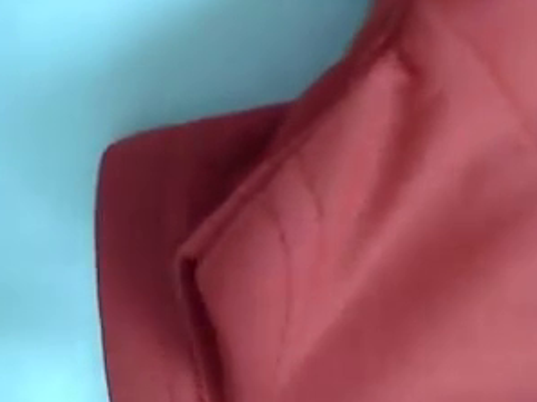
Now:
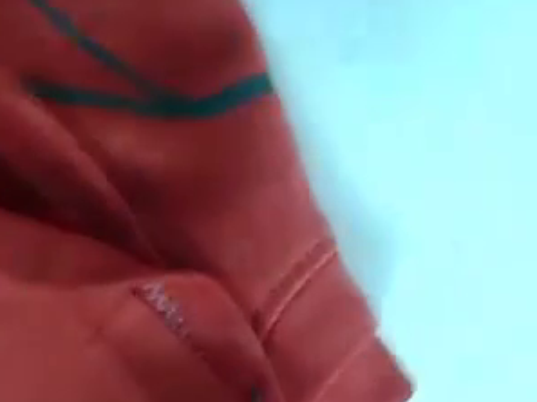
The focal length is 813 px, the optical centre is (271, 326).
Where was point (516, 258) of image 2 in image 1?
out of view
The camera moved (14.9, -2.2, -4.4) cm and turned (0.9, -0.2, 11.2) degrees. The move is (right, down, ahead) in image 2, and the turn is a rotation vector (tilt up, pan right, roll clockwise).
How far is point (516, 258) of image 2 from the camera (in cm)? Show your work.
Same point in image 1: out of view, so can't triangulate
Depth ≈ 19.1 cm
